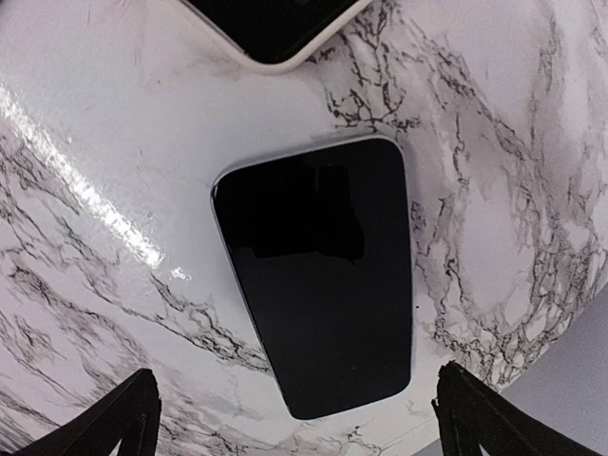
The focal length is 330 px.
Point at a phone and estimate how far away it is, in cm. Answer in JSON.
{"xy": [313, 222], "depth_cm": 11.8}
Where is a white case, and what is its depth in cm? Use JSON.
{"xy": [226, 45], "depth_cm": 8.9}
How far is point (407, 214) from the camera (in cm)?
12.3
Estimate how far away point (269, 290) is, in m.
0.128
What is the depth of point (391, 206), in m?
0.120
